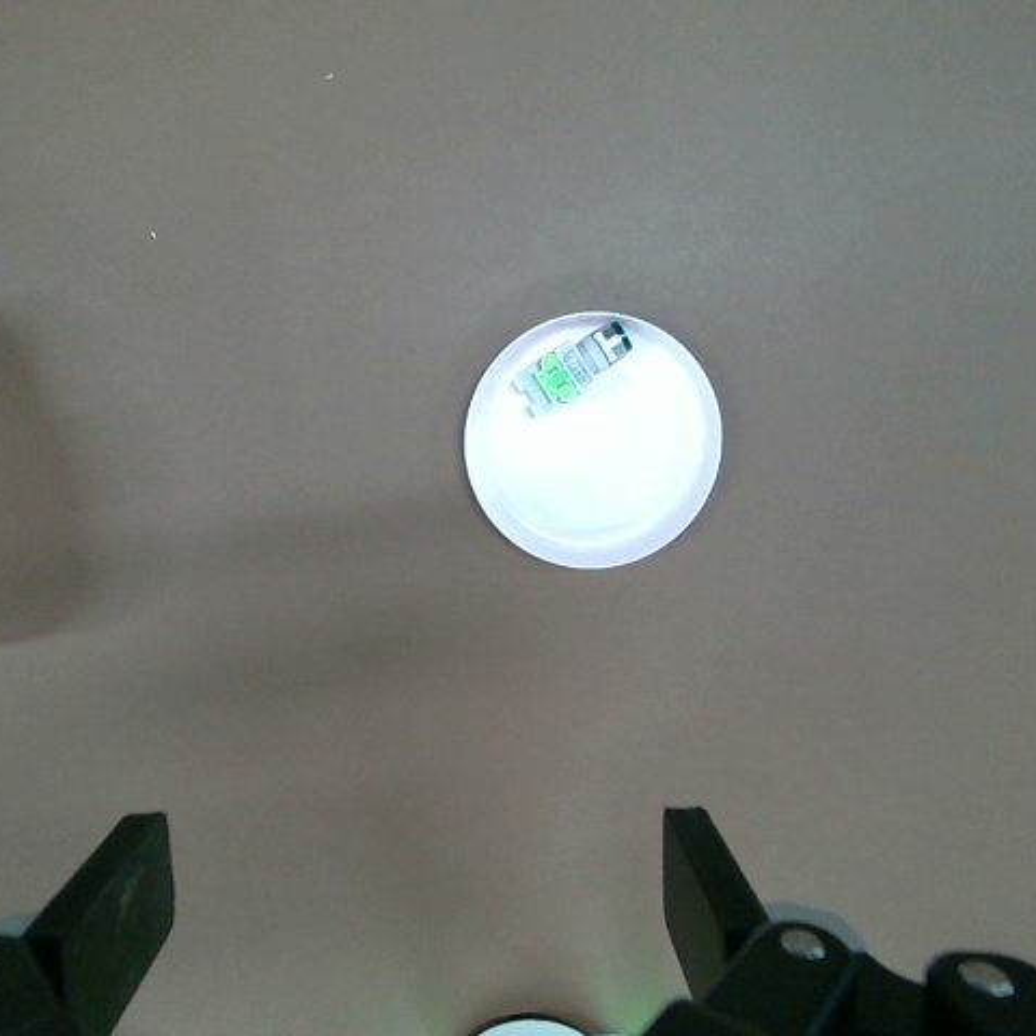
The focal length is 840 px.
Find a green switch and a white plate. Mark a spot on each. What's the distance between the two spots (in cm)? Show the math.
Green switch: pixel (568, 376), depth ≈ 57.8 cm
White plate: pixel (607, 506), depth ≈ 61.8 cm
Difference in the image plane ≈ 9.5 cm
Depth difference = 61.8 - 57.8 = 4.0 cm
Straight-line distance = √(difference in the image plane² + depth difference²) = √(9.5² + 4.0²) = 10.3 cm
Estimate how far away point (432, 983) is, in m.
0.701
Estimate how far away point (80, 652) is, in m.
0.656
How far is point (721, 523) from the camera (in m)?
0.623
